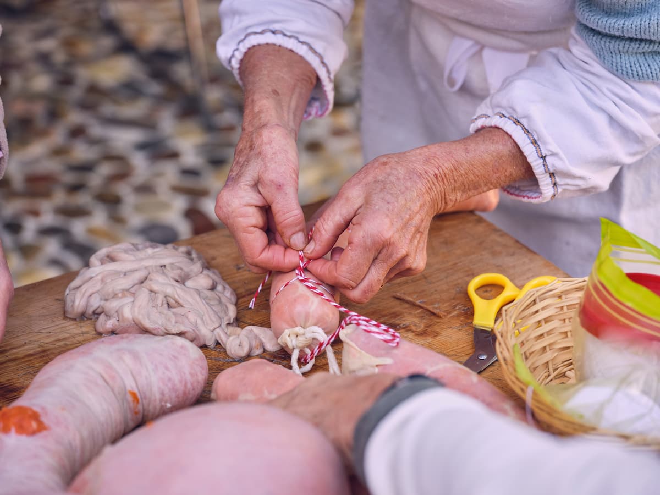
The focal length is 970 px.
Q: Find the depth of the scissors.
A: 92.3 centimetres.
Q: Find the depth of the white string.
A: 86.5 centimetres.
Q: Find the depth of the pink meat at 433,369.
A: 77.1 centimetres.
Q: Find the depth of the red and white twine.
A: 82.3 centimetres.
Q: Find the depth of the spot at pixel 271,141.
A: 93.4 centimetres.
